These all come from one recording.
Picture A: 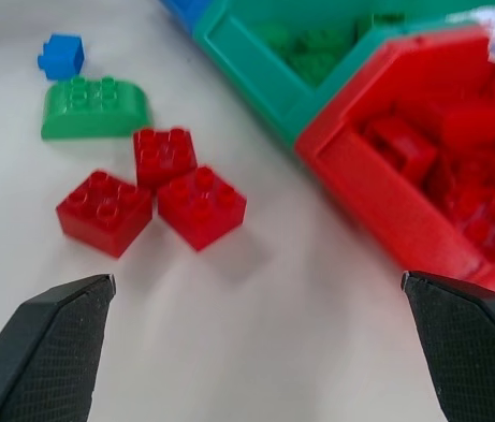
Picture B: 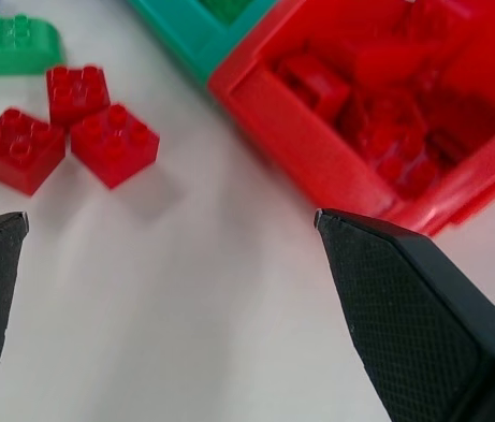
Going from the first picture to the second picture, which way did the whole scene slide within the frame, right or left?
Left
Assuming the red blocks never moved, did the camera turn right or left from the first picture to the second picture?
Right
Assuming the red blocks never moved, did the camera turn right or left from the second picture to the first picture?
Left
